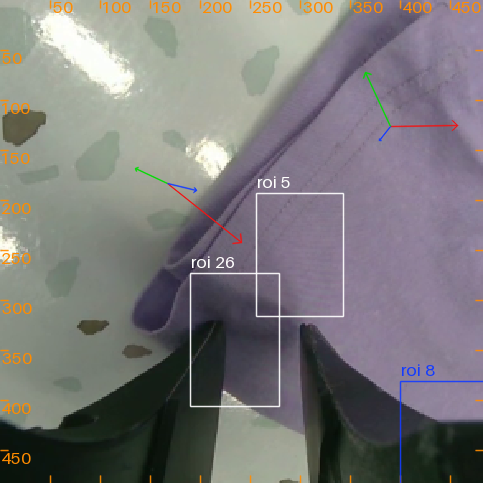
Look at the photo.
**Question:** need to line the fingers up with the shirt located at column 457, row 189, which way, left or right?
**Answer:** Right.

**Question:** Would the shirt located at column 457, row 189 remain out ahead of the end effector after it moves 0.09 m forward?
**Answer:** No.

